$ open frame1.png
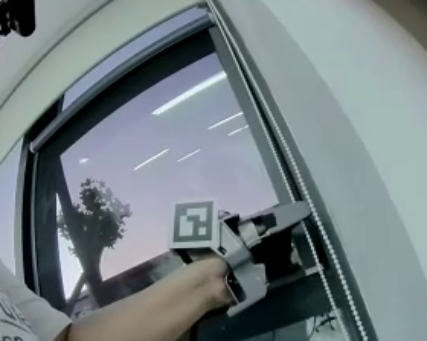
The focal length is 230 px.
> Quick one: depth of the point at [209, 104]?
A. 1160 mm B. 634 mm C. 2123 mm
B. 634 mm
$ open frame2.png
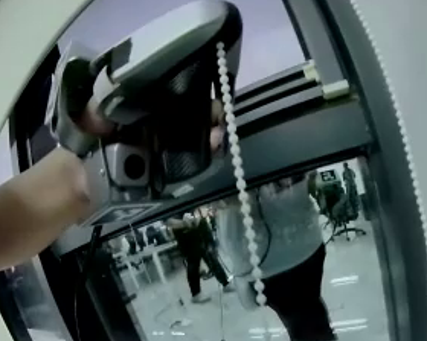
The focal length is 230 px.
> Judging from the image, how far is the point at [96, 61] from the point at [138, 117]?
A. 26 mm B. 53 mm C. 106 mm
B. 53 mm
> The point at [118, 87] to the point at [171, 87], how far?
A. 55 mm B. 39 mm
B. 39 mm
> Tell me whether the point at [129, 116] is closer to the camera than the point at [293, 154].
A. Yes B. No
A. Yes
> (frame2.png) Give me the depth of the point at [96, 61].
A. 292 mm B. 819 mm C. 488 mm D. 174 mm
D. 174 mm
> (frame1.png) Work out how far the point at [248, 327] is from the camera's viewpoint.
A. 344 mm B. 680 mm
A. 344 mm
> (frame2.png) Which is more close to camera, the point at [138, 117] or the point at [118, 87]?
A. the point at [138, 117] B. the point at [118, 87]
B. the point at [118, 87]
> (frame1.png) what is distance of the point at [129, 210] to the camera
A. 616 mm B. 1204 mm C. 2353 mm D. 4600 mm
A. 616 mm
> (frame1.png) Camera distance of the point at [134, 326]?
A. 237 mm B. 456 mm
A. 237 mm
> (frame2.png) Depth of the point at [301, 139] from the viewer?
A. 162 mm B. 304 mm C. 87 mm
B. 304 mm
